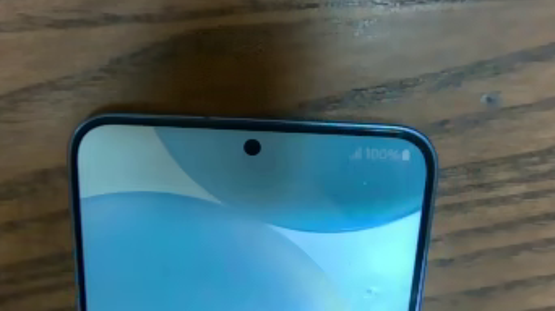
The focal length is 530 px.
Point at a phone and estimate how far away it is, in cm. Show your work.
Position in the image: (252, 219)
Endpoints: (78, 303), (417, 303)
Apparent size = 417 - 78 = 339 px
True size ≈ 7.5 cm
Depth = focal length × true size / apparent size = 530 × 7.5 / 339 = 11.7 cm
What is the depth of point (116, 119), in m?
0.11
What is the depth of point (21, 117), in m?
0.11
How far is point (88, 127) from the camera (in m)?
0.11
